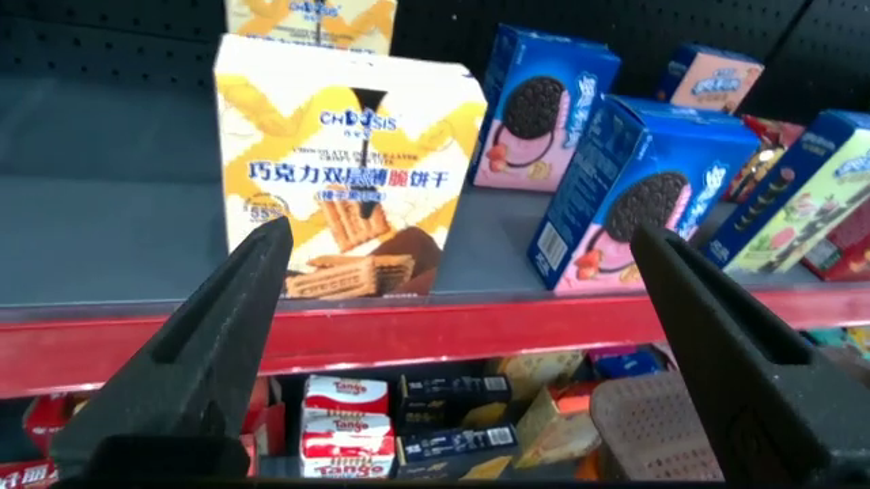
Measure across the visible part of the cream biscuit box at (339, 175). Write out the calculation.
Physical span ≈ 11.6 cm
Endpoints: (221, 160), (460, 191)
Span in pixels = √((460 - 221)² + (191 - 160)²) = 241 px
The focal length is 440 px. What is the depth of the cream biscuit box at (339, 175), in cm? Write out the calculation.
Distance = focal length × physical span / span in pixels = 440 × 11.6 / 241 = 21.2 cm
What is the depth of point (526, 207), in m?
0.416
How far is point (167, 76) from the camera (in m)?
0.443
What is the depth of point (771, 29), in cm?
56.9
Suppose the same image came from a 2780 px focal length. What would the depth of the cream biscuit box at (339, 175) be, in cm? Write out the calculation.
Distance = focal length × physical span / span in pixels = 2780 × 11.6 / 241 = 133.8 cm
